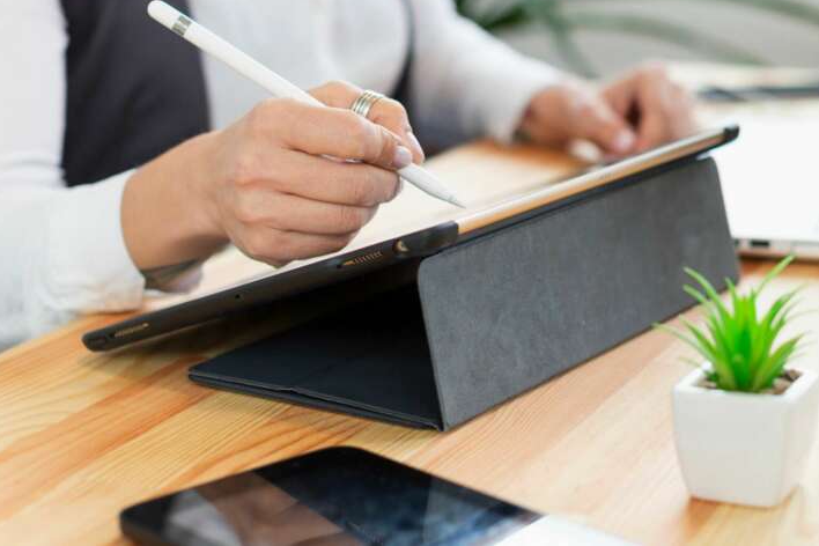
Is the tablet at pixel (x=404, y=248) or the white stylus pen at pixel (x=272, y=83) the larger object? The tablet.
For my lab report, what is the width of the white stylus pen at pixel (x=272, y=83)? Approximately 0.9 centimeters.
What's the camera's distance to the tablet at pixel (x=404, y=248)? Approximately 99.5 centimeters.
